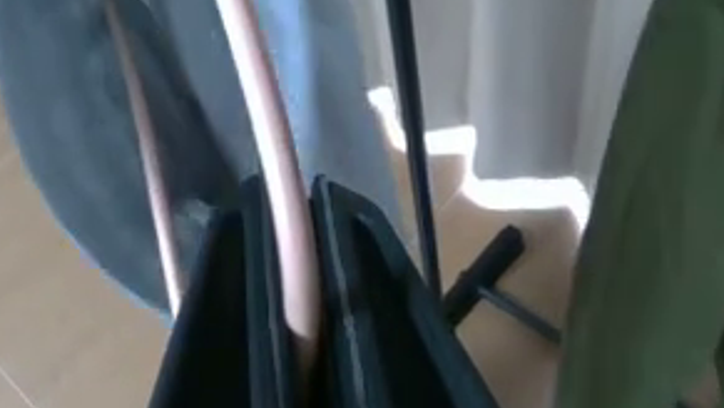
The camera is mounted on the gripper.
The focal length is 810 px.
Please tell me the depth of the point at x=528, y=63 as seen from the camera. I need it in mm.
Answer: 1021
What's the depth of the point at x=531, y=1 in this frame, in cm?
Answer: 93.6
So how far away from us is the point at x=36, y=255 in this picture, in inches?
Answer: 53.5
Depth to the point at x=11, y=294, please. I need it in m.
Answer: 1.323
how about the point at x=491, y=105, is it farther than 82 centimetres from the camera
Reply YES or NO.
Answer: YES
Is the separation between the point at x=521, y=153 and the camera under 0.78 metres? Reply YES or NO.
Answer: NO
